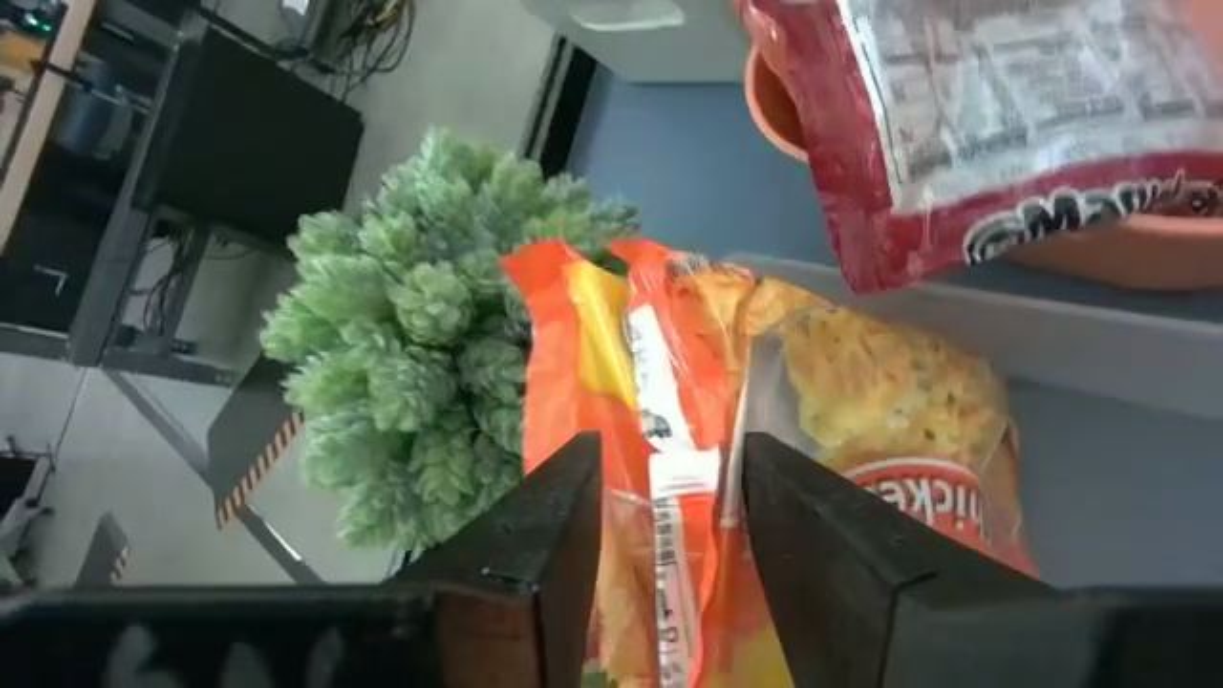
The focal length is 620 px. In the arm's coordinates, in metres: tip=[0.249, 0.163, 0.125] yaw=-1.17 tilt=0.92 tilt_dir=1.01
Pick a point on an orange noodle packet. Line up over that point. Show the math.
Orange noodle packet: pixel (839, 400)
Where the gripper would land: (689, 462)
Error right in the picture ≈ 0.021 m
Error up in the picture ≈ 0.014 m
Picture right, in the arm's axes = (cos(yaw), sin(yaw)) = (cos(-1.17), sin(-1.17)) = (0.390, -0.921)
Picture up, in the arm's axes = (-sin(yaw), cos(yaw)) = (0.921, 0.390)
Move = error right * picture right + error up * picture up = 0.021 * (0.390, -0.921) + 0.014 * (0.921, 0.390) = (0.021, -0.014) m
Goal = tip + move = (0.249, 0.163) + (0.021, -0.014) = (0.270, 0.149) m
Distance to move = sqrt(0.021^2 + (-0.014)^2) = 0.025 m
Already lined up (within 0.02 m)? 0.025 >= 0.02, so no
